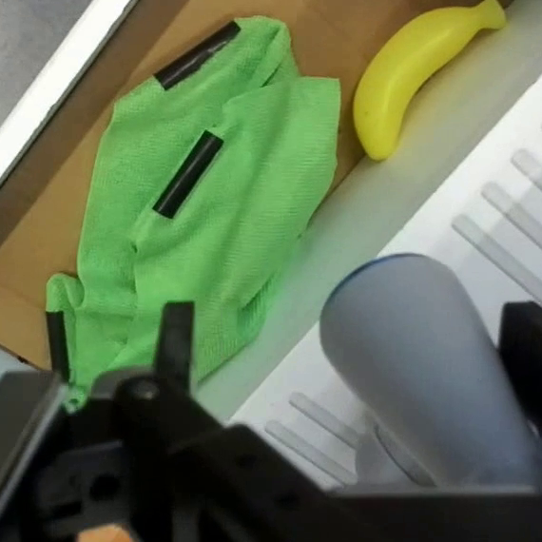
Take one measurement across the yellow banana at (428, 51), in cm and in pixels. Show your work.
Actual span ≈ 8.5 cm
Opposite edges: (356, 135), (469, 5)
Apparent span = √((469 - 356)² + (135 - 5)²) = 172 px
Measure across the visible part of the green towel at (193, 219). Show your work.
Actual span ≈ 11.3 cm
Opposite edges: (92, 171), (287, 265)
Apparent span = √((287 - 92)² + (265 - 171)²) = 216 px
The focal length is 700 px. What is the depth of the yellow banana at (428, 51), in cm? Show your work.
Depth = focal length · actual span / apparent span = 700 · 8.5 / 172 = 34.6 cm
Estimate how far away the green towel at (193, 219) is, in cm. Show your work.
Depth = focal length · actual span / apparent span = 700 · 11.3 / 216 = 36.6 cm
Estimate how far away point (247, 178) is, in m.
0.35
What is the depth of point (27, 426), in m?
0.11
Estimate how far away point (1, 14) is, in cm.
81.1
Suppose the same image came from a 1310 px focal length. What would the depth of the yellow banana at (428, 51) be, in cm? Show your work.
Depth = focal length · actual span / apparent span = 1310 · 8.5 / 172 = 64.7 cm
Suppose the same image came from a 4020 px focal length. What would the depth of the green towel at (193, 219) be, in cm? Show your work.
Depth = focal length · actual span / apparent span = 4020 · 11.3 / 216 = 210.3 cm
